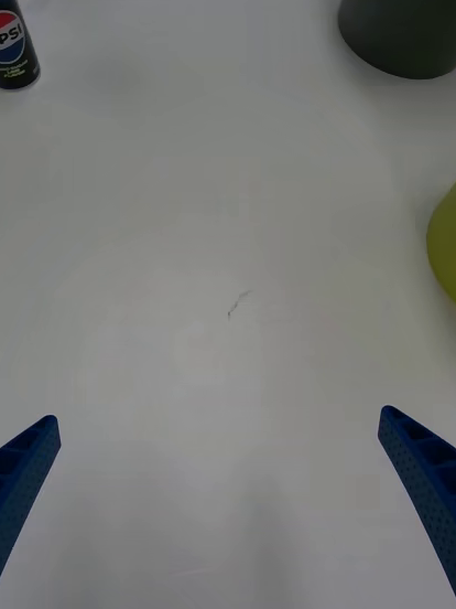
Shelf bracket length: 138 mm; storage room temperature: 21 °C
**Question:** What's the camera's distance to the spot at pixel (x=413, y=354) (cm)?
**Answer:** 36.3 cm or so.

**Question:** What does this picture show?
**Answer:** A pale, mostly empty surface is seen between two blue gripper fingers, with part of a Pepsi can at the top left, a dark rounded object at the top right and a yellow-green object at the right edge.

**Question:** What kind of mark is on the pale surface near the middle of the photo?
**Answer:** There is a thin, dark, broken scuff or scratch mark on it.

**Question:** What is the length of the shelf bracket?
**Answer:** 138 mm

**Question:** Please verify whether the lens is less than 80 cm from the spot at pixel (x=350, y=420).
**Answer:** Yep

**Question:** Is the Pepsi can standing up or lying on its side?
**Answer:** The Pepsi can is standing upright.

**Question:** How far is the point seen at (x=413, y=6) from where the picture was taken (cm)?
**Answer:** 41.2 cm, roughly.

